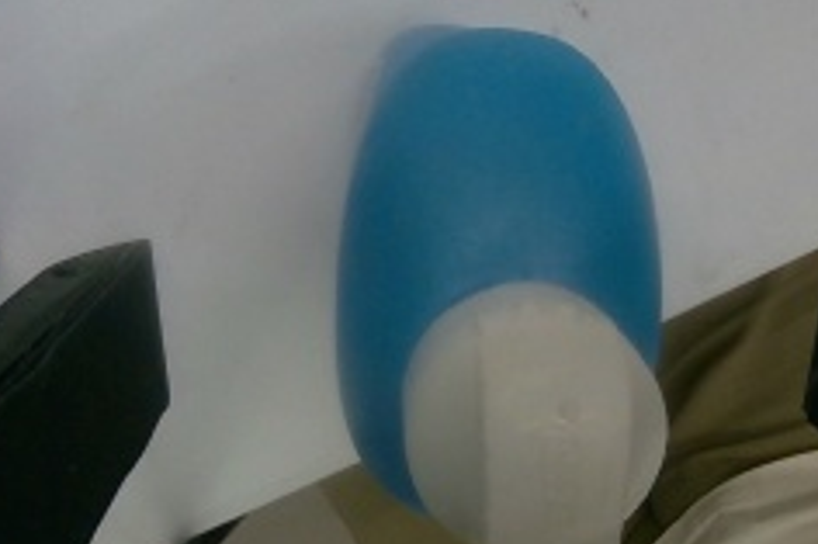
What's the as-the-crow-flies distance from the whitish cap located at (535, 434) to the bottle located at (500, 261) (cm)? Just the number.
2.7
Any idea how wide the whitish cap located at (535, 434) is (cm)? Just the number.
3.2
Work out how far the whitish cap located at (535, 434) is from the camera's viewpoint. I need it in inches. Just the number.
3.3
